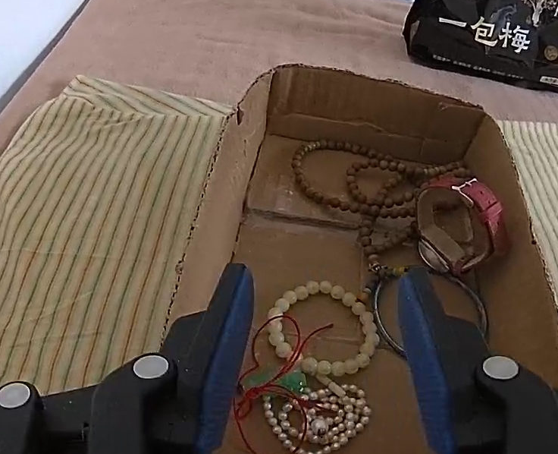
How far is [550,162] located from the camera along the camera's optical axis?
1.200 feet

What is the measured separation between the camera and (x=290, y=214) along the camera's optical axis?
0.976ft

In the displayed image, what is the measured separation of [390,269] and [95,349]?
17.5 cm

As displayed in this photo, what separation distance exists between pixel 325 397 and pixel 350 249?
0.326 feet

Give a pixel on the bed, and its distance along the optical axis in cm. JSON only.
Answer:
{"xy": [185, 15], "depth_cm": 48.4}

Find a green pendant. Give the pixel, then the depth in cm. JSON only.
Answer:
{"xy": [280, 376], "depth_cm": 22.3}

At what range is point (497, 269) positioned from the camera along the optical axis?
25.7cm

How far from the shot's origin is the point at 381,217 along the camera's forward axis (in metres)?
0.300

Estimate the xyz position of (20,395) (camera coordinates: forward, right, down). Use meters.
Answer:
(0.073, -0.048, 0.032)

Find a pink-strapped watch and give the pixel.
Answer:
(465, 224)

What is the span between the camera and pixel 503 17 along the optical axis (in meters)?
0.415

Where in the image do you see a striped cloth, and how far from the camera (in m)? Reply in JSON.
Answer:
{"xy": [79, 228], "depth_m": 0.277}

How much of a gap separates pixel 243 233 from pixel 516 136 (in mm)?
274

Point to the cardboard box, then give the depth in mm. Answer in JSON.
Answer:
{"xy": [523, 276], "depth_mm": 230}

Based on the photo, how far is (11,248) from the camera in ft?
0.857

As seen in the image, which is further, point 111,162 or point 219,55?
point 219,55

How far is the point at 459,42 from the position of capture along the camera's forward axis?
43.4cm

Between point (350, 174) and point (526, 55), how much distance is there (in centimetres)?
28.7

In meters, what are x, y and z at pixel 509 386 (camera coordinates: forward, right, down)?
(0.071, 0.039, 0.029)

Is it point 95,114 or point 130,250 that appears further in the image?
point 95,114

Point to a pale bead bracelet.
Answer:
(325, 326)

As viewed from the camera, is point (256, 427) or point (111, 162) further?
point (111, 162)

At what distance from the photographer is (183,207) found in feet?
0.974
